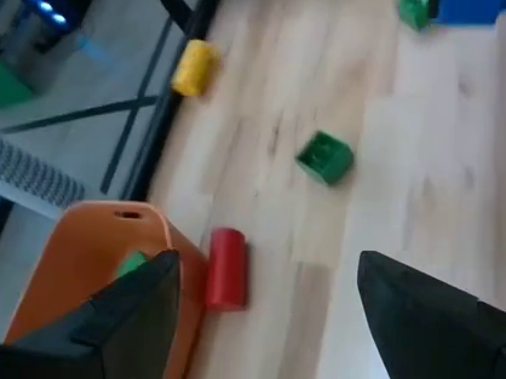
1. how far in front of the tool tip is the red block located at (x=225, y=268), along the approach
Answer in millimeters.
Approximately 172 millimeters.
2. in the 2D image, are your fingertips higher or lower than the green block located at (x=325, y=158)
The fingertips are lower in the 2D image.
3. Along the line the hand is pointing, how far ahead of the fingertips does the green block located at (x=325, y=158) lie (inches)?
8.1 inches ahead.
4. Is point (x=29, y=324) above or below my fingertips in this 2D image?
Point (x=29, y=324) appears below the fingertips in the 2D image.
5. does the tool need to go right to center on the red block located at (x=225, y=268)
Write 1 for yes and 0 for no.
0
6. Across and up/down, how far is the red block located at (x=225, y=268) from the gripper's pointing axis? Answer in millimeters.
The gripper should go 20 millimeters to the left and 97 millimeters down.
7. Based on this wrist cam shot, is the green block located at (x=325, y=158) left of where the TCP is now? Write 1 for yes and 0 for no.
0
